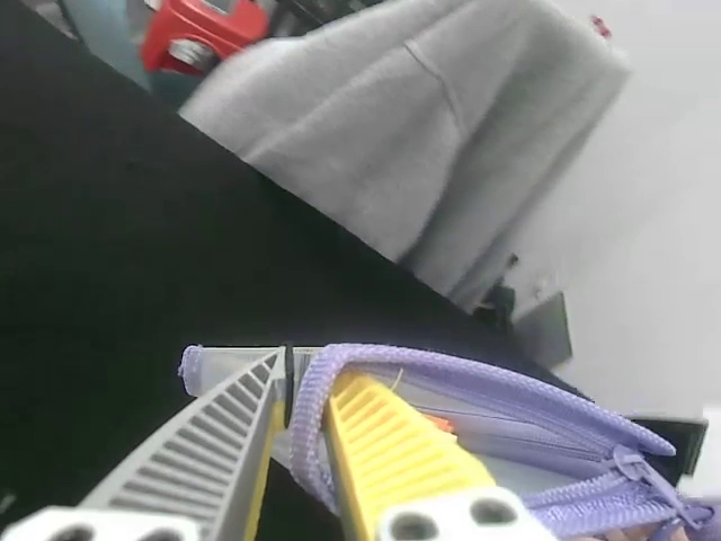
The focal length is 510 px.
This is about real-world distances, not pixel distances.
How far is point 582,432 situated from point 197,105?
48.2 centimetres

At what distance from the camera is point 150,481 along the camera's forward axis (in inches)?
3.28

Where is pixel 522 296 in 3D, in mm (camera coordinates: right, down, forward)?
(572, 112, 1674)

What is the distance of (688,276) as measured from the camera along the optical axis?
1.096 metres

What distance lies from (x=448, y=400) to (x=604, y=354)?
1242 mm

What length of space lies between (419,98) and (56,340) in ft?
1.059

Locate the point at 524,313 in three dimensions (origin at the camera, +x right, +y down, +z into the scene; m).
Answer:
(0.560, 0.162, 1.619)

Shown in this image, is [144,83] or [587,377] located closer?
[144,83]

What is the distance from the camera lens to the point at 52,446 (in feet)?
0.832

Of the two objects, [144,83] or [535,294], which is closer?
[144,83]

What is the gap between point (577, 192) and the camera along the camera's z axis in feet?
5.329

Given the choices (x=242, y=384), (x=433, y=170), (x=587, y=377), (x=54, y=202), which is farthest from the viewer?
(x=587, y=377)

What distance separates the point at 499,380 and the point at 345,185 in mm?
374

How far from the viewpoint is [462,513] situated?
0.073 metres

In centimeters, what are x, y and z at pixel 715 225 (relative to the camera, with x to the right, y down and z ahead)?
(78.7, -7.9, 108.9)

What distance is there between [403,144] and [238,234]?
174mm

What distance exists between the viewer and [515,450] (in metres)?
0.147

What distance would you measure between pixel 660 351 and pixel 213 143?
1.035 meters

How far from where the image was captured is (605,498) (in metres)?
0.127

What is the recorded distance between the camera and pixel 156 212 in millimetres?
384

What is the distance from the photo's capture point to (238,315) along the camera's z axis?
1.196ft

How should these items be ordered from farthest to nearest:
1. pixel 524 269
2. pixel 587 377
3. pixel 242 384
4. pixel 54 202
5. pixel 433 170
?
pixel 524 269, pixel 587 377, pixel 433 170, pixel 54 202, pixel 242 384

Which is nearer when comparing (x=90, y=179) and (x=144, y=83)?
(x=90, y=179)
